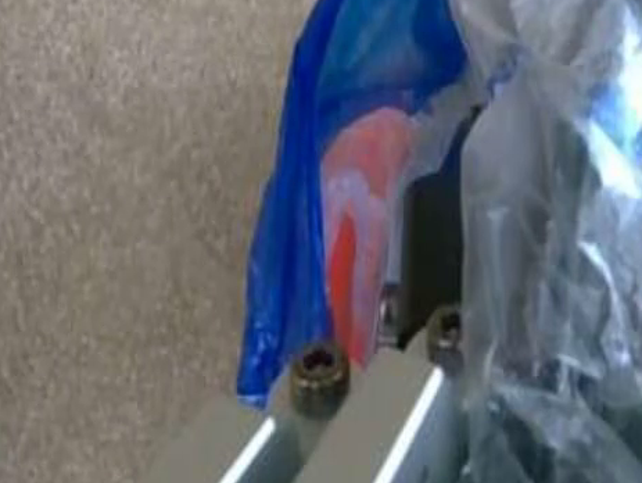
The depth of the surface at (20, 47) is 0.338 m.
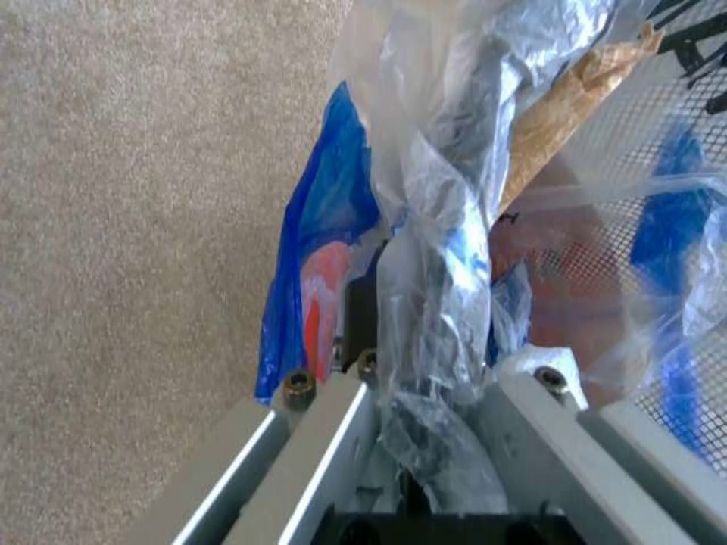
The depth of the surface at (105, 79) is 0.312 m.
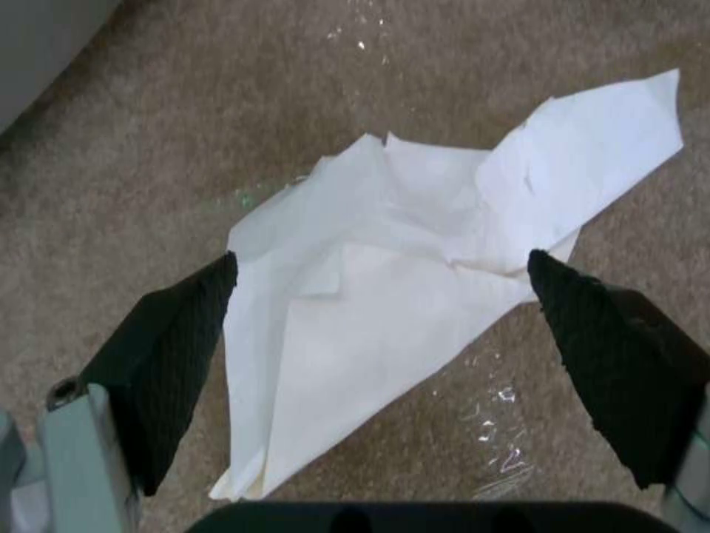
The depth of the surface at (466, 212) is 0.211 m.
